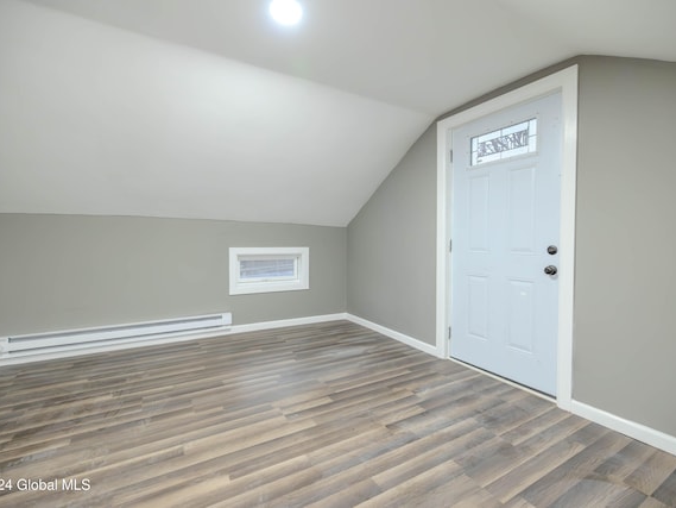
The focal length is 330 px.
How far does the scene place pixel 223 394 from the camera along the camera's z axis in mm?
2393

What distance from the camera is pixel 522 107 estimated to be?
94.0 inches

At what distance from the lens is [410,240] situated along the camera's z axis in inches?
135

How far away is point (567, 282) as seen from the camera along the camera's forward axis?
6.81 feet

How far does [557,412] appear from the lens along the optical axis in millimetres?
2076

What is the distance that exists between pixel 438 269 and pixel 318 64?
6.47 ft

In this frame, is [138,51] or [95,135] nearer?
[138,51]

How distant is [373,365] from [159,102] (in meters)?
2.68

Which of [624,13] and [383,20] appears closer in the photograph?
[624,13]

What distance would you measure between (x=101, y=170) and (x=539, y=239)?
354cm

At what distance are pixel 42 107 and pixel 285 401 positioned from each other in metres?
2.60

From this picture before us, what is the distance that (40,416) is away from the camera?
211cm

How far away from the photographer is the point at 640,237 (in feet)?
5.80

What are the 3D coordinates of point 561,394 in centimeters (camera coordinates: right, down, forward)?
(149, 93, 213)

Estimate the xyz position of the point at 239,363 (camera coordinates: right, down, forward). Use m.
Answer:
(-0.88, 0.98, 2.97)

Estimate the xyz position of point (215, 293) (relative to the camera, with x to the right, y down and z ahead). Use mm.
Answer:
(-1391, 448, 3800)

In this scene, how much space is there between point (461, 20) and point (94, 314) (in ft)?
12.7

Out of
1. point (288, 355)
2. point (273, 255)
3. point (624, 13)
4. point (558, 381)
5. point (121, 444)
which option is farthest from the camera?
point (273, 255)

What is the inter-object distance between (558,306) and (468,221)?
977mm

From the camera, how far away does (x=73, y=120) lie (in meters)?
2.43

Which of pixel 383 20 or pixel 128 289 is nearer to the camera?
pixel 383 20

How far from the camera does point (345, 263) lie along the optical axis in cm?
461

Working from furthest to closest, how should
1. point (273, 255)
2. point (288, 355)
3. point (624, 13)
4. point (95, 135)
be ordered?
point (273, 255) > point (288, 355) > point (95, 135) > point (624, 13)
